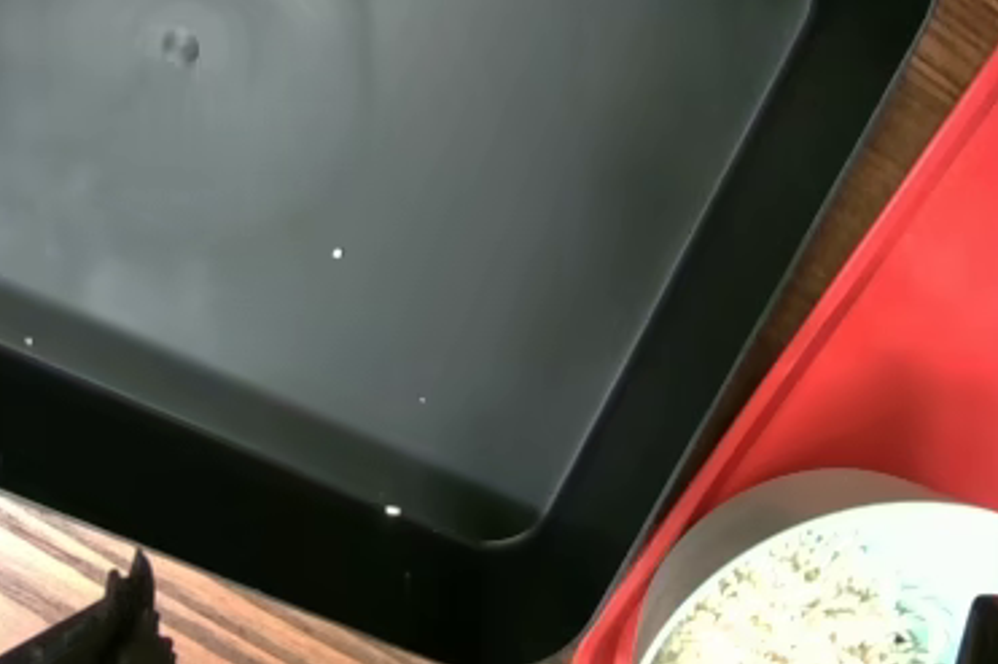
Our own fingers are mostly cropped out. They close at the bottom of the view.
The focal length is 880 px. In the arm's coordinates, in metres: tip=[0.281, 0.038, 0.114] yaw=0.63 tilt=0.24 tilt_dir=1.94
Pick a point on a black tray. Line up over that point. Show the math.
Black tray: pixel (273, 168)
Going straight down, the gripper lands at: (529, 359)
Gap right in the image ≈ -0.059 m
Gap up in the image ≈ 0.046 m
Image right, in the arm's axes = (cos(yaw), sin(yaw)) = (cos(0.63), sin(0.63)) = (0.808, 0.589)
Image up, in the arm's axes = (-sin(yaw), cos(yaw)) = (-0.589, 0.808)
Move = gap right × image right + gap up × image up = -0.059 × (0.808, 0.589) + 0.046 × (-0.589, 0.808) = (-0.075, 0.002) m
Goal = tip + move = (0.281, 0.038) + (-0.075, 0.002) = (0.206, 0.040) m
Length of the move = √((-0.075)² + 0.002²) = 0.075 m
Lined up before the move (within 0.02 m)? 0.075 ≥ 0.02, so no
